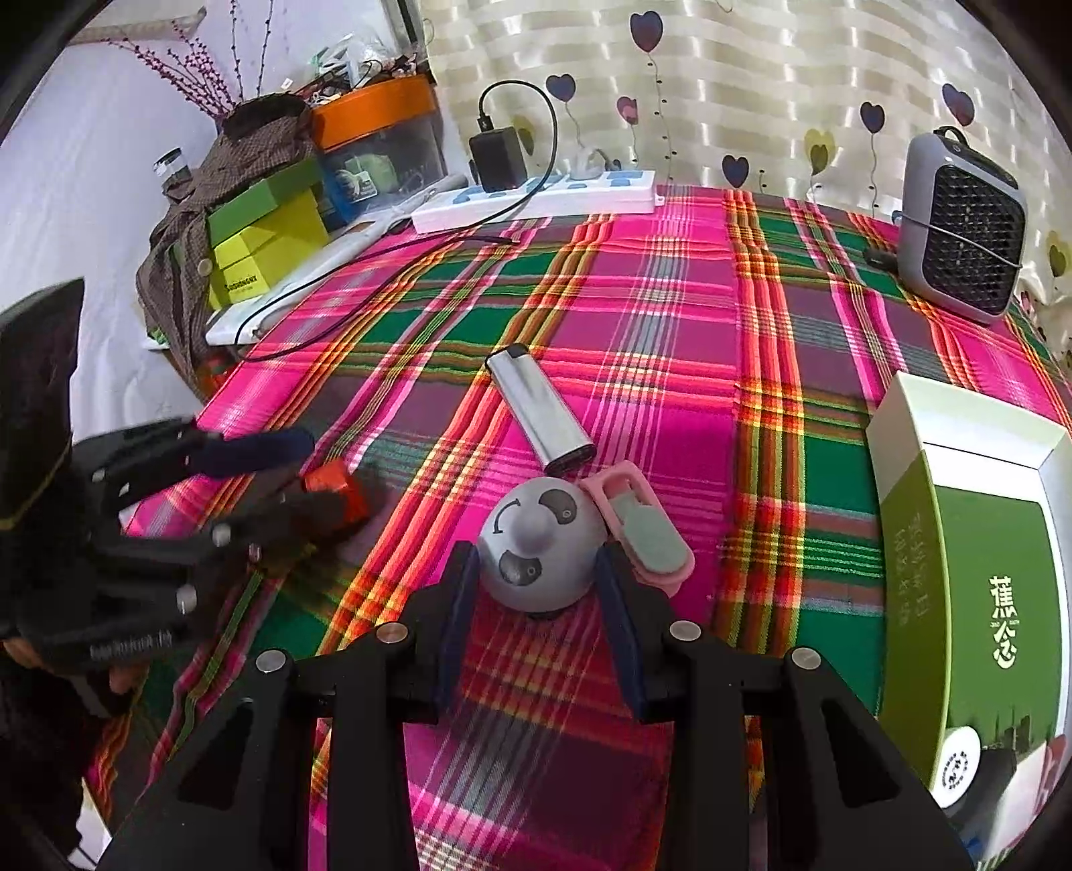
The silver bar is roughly 2.2cm across.
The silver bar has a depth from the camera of 17.3cm.
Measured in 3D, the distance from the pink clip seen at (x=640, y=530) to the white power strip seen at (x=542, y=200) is 33.9cm.
